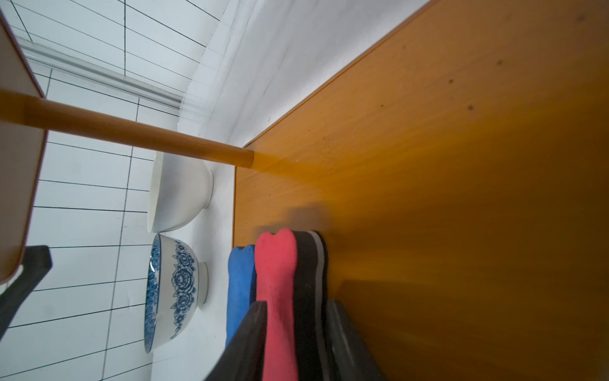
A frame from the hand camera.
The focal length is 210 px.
From the tips of the fingers, how far is it to the white bowl @ (179, 194)? 8.4 inches
Specify the displacement of the fingertips to the red eraser @ (277, 290), resolved along the gripper's left-right, up-down and forward-back axes. 0.4 inches to the left / 0.5 inches up / 0.0 inches forward
how far is the blue eraser @ (239, 286) in front of gripper along the direction its pointing 1.2 inches
how far from the shelf post @ (132, 132) are the gripper tips right now 5.6 inches
